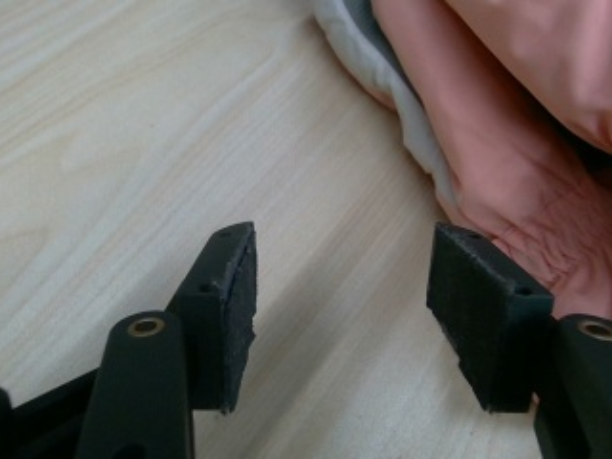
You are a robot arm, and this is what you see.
Query: Okay, pixel [488, 417] versus pixel [343, 52]: which one's closer to the camera? Tell me briefly.
Result: pixel [488, 417]
Query: please estimate depth for pixel [421, 46]
Tell me briefly.
Result: Close to 155 mm.
Query: Need depth of pixel [276, 132] from the camera. Tell me briefly.
Result: The depth is 167 mm.
